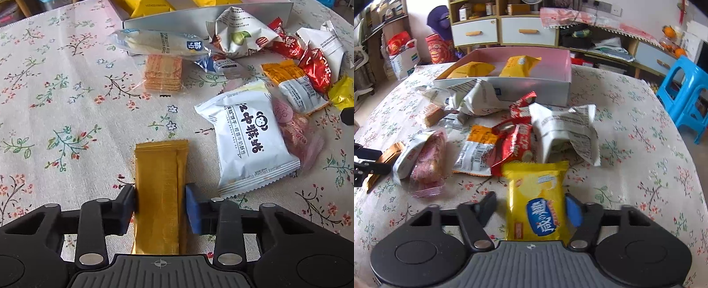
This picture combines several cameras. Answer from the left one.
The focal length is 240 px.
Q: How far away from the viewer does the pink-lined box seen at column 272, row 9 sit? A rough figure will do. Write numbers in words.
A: eleven inches
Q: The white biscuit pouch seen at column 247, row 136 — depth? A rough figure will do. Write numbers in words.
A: six inches
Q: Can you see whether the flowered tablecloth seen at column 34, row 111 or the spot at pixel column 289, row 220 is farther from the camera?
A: the flowered tablecloth seen at column 34, row 111
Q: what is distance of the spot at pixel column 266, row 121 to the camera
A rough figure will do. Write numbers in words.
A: six inches
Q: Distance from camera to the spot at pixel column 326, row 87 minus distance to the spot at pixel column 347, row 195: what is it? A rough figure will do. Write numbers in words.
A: two inches
